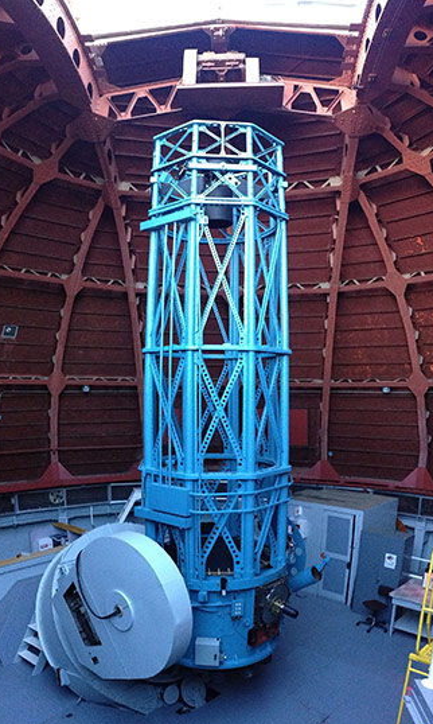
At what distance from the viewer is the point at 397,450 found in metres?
16.5

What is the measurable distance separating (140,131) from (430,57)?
23.4 feet

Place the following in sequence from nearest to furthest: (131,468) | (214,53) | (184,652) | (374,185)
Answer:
(184,652), (214,53), (374,185), (131,468)

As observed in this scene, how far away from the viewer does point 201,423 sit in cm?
956

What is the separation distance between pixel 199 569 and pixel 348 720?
3465 millimetres

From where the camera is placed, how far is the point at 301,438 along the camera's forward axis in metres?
17.3

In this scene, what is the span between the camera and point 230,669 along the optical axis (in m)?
9.35

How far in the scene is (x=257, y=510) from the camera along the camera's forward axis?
30.0 feet

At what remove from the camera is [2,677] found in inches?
400

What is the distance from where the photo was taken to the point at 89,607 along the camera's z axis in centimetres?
839

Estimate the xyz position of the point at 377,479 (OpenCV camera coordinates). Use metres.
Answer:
(4.96, 3.62, 16.89)

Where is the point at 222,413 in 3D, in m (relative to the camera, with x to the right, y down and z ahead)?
(0.10, 0.87, 9.16)

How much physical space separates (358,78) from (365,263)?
5616mm

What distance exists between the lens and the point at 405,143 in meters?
13.3

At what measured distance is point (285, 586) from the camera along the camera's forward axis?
31.2ft

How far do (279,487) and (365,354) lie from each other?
8043 mm

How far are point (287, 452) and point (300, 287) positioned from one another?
25.1 ft

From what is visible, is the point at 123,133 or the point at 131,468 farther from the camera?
the point at 131,468

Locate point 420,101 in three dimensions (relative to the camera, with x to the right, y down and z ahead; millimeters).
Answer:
(4635, -5928, 12095)

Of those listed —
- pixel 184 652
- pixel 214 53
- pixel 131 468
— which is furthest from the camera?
pixel 131 468

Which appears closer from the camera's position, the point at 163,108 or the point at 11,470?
the point at 163,108

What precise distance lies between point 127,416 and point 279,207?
9.77 meters
